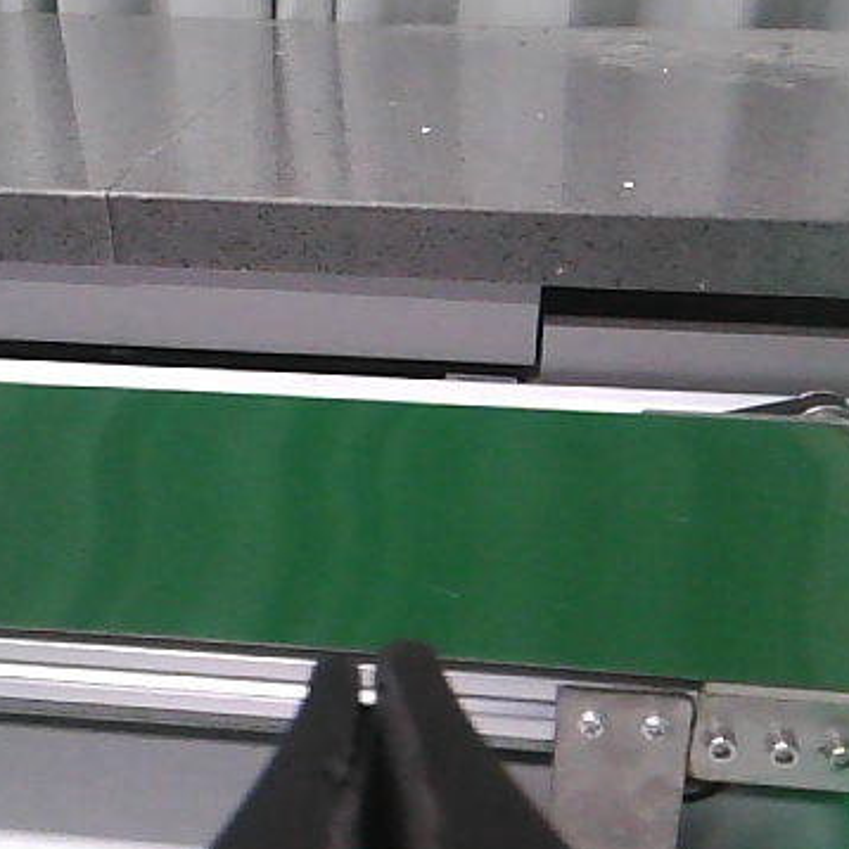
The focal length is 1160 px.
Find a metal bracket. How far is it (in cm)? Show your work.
Pixel: (620, 738)
Edges: (554, 787), (682, 797)
Apparent size = √((682 − 554)² + (797 − 787)²) = 128 px
Actual size ≈ 3.3 cm
Depth = focal length × actual size / apparent size = 1160 × 3.3 / 128 = 29.9 cm
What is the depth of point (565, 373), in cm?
62.5
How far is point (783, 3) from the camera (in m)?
1.16
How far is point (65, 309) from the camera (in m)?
0.64
